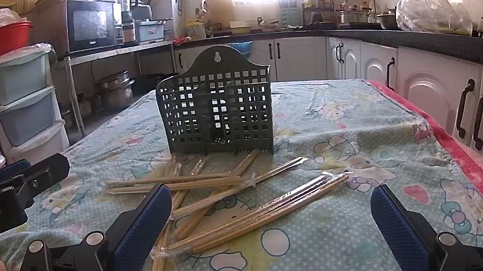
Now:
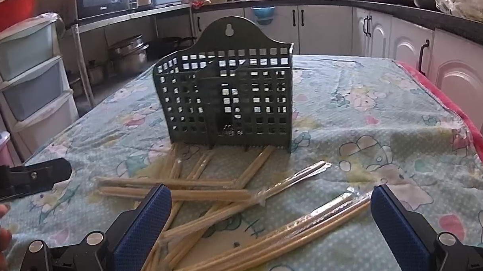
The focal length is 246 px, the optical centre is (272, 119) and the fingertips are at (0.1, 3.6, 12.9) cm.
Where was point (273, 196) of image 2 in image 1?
[261, 181]
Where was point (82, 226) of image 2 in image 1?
[95, 219]
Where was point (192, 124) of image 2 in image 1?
[189, 136]
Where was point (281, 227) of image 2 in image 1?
[270, 201]
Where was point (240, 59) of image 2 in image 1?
[227, 80]
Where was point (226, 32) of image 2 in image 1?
[214, 58]
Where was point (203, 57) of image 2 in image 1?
[196, 80]
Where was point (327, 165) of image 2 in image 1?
[304, 159]
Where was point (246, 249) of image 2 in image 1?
[242, 219]
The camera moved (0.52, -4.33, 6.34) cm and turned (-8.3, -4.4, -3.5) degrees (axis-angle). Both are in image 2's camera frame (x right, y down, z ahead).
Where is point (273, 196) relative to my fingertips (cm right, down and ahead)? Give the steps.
In image 1: (261, 181)
Lens distortion: small
With the camera's turn undone = (261, 181) rotated by (8.3, 4.4, 3.5) degrees = (277, 144)
Parallax in y = 144 - 196 = -52 px
Pixels from centre = 144 - 119 = 25 px
Depth = (focal length * move down - pixels from centre * move ahead) / parallax = (246 * (-4.33) - 25 * 6.34) / (-52) = (-1065.18 - 158.5) / (-52) = -1223.68 / (-52) = 23.5 cm
Right of the camera: about 0.1 cm
Down from the camera: about 7.6 cm
Offset = (right, down, depth) - fingertips = (0.1, 7.6, 23.5) - (0.1, 3.6, 12.9) = (0.0, 4.0, 10.6) cm
Would closing now pinch that exact spot? no
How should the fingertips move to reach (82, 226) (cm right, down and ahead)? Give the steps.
In image 1: (95, 219)
Lens distortion: too large to triangulate
Depth by eye: about 18.8 cm
Right of the camera: about -20.6 cm
Down from the camera: about 11.7 cm
Offset = (right, down, depth) - fingertips = (-20.6, 11.7, 18.8) - (0.1, 3.6, 12.9) = (-20.7, 8.1, 5.9) cm
Would closing now pinch that exact spot? no
